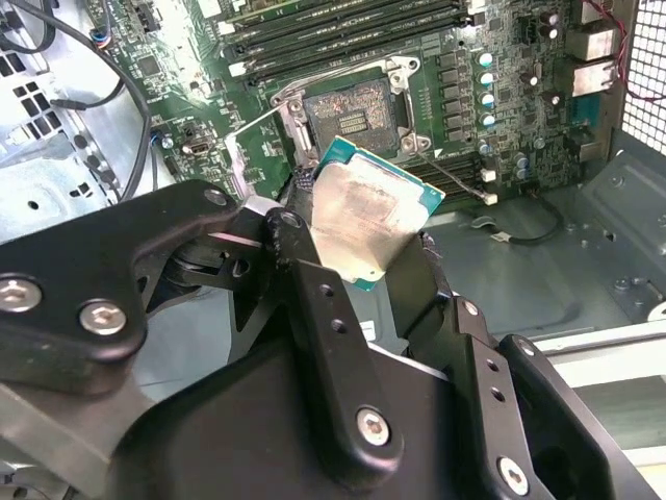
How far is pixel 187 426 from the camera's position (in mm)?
56

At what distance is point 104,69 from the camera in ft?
0.934

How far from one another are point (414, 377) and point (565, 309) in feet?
0.609

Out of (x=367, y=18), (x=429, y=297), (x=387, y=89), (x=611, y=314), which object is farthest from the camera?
(x=387, y=89)

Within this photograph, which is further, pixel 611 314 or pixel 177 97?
pixel 177 97

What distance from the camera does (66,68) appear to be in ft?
0.936

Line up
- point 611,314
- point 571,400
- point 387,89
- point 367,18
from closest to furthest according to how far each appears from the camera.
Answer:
point 571,400, point 611,314, point 367,18, point 387,89

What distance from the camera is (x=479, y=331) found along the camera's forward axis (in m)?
0.110

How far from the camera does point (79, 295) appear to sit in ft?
0.208

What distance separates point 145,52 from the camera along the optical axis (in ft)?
0.874

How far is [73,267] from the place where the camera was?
67 millimetres

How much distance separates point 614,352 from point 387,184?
0.524 ft

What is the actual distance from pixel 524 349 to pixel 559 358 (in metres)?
0.125

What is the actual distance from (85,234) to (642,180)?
0.274m

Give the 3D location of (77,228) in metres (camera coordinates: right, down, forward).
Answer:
(-0.046, -0.004, 0.074)

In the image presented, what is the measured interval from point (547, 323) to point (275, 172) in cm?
21.0

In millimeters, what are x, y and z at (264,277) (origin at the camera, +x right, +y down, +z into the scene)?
(-17, 8, 110)

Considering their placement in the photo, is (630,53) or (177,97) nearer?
(630,53)

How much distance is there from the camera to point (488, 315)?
0.810ft

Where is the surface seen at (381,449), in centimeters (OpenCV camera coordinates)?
(0.7, 3.0, 6.0)

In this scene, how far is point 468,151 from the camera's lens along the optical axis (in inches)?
11.95

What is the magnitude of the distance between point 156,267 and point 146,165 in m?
0.271
